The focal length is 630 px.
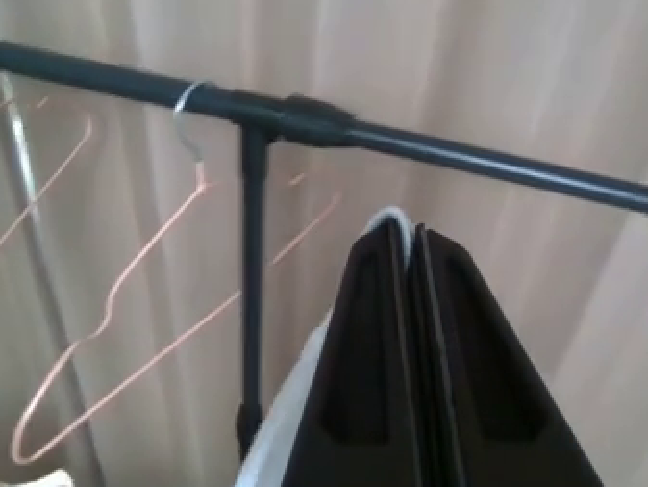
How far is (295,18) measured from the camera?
678 millimetres

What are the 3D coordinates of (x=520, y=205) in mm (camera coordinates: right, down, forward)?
(236, -46, 743)

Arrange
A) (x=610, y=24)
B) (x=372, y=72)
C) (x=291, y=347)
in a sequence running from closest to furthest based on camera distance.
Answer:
(x=610, y=24)
(x=372, y=72)
(x=291, y=347)

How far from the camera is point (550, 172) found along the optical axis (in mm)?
414

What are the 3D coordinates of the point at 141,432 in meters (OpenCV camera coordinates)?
(-0.358, 0.373, 1.241)

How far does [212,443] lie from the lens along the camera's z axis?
1.198 m

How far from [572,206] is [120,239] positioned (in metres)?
0.642

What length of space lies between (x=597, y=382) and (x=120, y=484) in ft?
3.263

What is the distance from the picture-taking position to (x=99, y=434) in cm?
121.6

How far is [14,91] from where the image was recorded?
81.1cm

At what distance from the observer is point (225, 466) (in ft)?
4.126

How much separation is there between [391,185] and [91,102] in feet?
1.276

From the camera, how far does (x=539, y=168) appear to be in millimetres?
415

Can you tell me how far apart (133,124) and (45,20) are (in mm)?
146

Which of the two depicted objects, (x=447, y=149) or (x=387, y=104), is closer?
(x=447, y=149)

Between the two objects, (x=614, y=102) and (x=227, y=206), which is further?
(x=227, y=206)

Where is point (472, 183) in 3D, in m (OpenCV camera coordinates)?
(0.178, -0.071, 0.744)

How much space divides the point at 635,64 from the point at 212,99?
43.4cm

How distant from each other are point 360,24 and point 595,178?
0.338 metres

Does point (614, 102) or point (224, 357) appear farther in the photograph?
point (224, 357)

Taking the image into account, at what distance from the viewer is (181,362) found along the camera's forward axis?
1.043 metres

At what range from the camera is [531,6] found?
2.016 feet

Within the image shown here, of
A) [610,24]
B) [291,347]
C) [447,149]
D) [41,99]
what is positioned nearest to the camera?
[447,149]
